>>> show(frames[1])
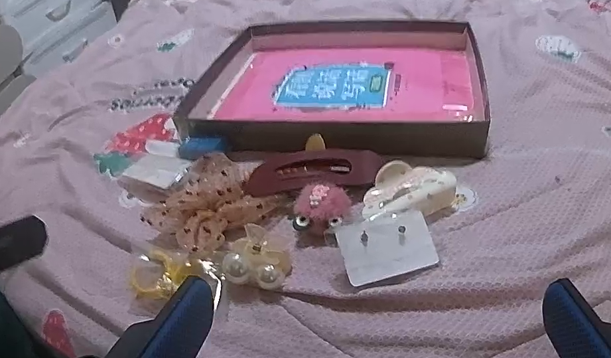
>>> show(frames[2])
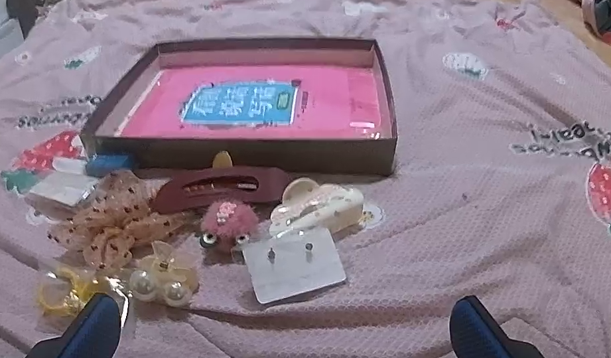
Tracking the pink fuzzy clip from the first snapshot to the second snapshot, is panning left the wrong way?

no

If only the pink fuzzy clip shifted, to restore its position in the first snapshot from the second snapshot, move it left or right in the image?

right

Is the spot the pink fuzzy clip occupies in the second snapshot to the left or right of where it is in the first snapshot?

left

